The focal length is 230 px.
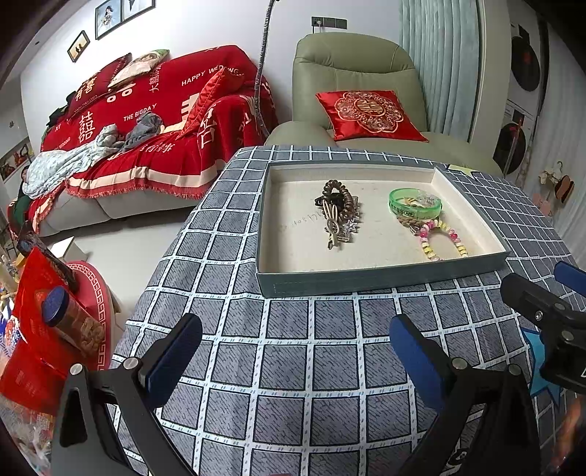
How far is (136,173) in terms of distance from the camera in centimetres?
82.1

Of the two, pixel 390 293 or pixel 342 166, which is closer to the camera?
pixel 390 293

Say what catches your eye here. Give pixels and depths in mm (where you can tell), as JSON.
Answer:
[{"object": "brown coil hair tie", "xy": [335, 194]}, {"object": "can", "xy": [70, 322]}, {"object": "green bangle", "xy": [416, 205]}, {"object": "grey tray", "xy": [366, 284], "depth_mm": 188}, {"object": "green armchair", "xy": [352, 73], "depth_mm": 916}]

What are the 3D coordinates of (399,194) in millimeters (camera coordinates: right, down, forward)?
(145, -78, 286)

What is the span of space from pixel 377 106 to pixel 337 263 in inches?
36.78

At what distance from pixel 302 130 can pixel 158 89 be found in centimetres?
118.6

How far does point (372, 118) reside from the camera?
781mm

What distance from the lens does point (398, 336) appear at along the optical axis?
0.314 ft

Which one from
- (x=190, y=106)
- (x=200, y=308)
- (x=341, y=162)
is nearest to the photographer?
(x=200, y=308)

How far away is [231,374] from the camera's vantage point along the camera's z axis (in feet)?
0.493

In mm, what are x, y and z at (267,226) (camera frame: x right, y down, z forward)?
(-32, -27, 258)

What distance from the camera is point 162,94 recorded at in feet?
3.423

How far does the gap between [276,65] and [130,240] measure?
4.904ft

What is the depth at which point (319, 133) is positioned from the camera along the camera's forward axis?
744 millimetres

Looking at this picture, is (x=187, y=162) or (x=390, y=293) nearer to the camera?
(x=390, y=293)

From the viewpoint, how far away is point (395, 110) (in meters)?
0.811

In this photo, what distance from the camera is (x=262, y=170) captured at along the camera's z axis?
14.95 inches

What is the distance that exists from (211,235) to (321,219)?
0.434 ft
